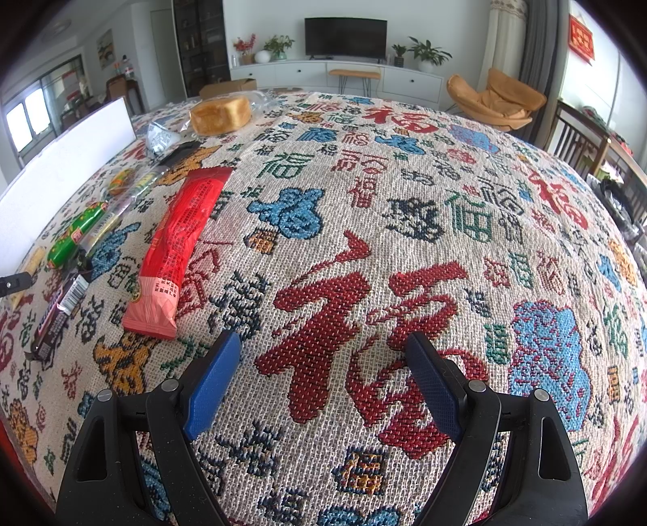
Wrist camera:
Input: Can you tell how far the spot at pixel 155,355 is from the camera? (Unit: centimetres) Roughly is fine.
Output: Estimated at 11 centimetres.
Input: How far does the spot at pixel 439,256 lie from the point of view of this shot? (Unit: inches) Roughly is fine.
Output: Looks like 6 inches.
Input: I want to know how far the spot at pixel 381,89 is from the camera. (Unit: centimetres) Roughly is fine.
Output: It's 200 centimetres away.
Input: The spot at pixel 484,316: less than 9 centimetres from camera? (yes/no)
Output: no
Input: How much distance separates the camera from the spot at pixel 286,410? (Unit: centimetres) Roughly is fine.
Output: About 10 centimetres.
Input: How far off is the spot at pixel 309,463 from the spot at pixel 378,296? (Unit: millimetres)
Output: approx 92 millimetres
